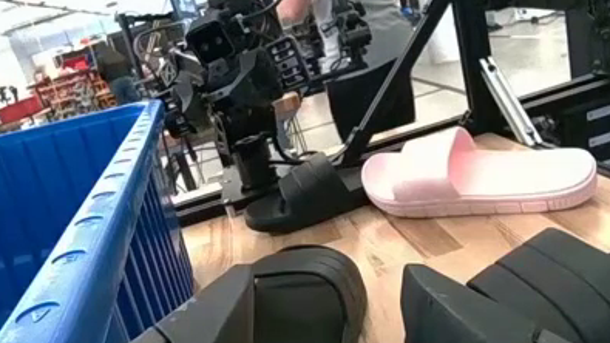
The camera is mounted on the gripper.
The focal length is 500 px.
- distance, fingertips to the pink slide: 17.4 inches.
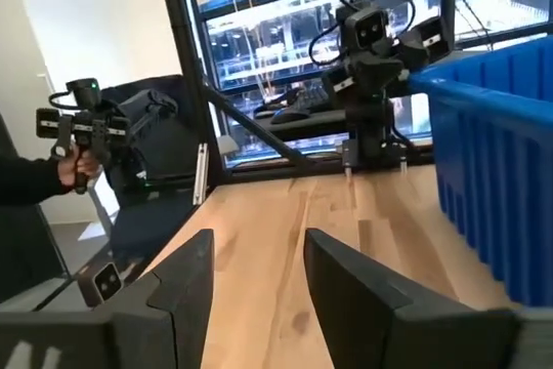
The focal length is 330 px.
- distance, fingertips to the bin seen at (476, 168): 12.0 inches.
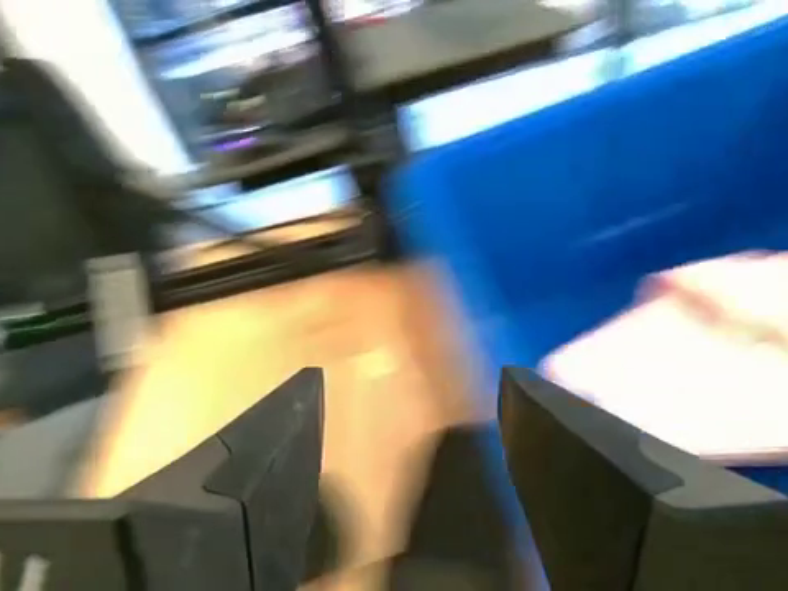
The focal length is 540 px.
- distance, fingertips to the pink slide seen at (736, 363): 15.7 inches.
